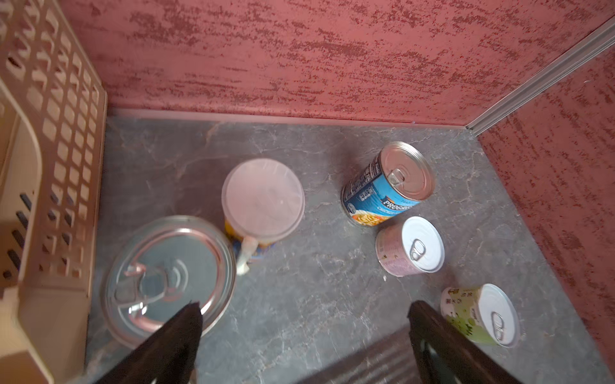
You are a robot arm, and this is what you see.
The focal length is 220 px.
Relative to the end effector, the blue-labelled can falls on the right.
Counting only the direction the gripper points, the blue-labelled can is ahead of the jaw tips by 186mm.
